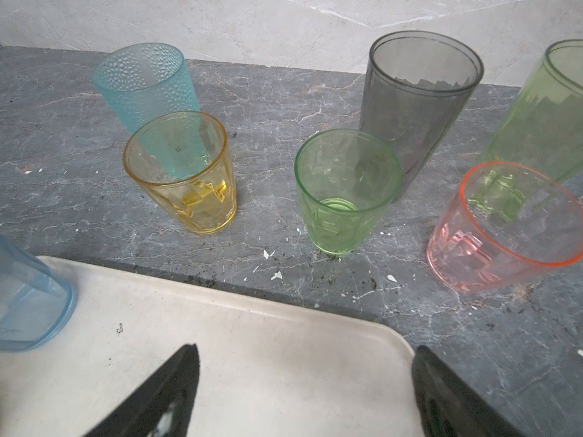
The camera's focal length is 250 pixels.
> Which side should I shove the tall translucent blue tumbler at column 16, row 300 from, right or left, so it slides out of the frame across the closer side edge?
Right.
> To line up the gripper with the tall translucent blue tumbler at column 16, row 300, which way, right or left, should the gripper be moved in the camera's view?
Left.
